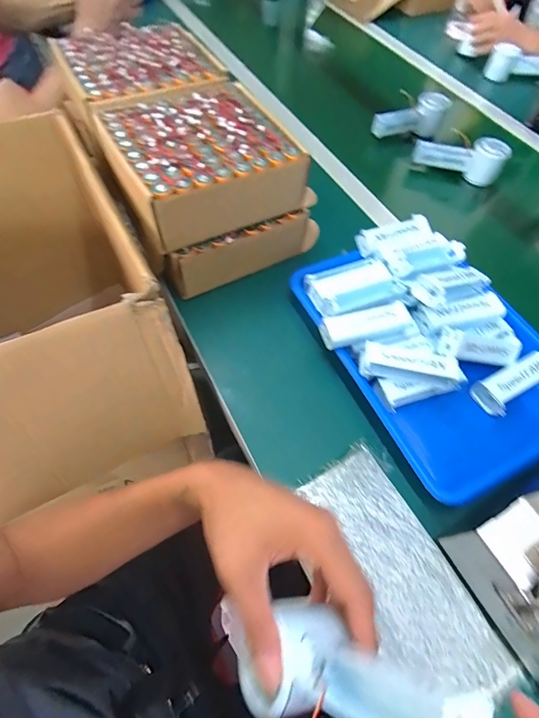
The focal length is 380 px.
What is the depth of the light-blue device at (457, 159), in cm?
68.7
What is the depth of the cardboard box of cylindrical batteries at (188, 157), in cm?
47.3
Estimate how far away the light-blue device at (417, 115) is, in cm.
73.7
